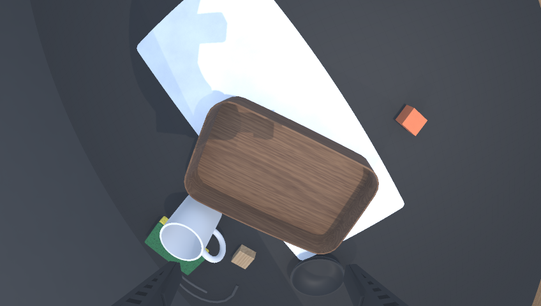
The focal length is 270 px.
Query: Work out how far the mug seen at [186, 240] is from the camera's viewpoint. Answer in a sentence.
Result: The camera sees the mug seen at [186, 240] at a depth of 392 millimetres.
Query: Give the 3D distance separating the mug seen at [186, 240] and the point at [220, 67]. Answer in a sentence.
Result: distance from the mug seen at [186, 240] to the point at [220, 67] is roughly 267 millimetres
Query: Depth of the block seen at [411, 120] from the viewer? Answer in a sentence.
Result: The estimated depth of the block seen at [411, 120] from the camera is 320 millimetres.
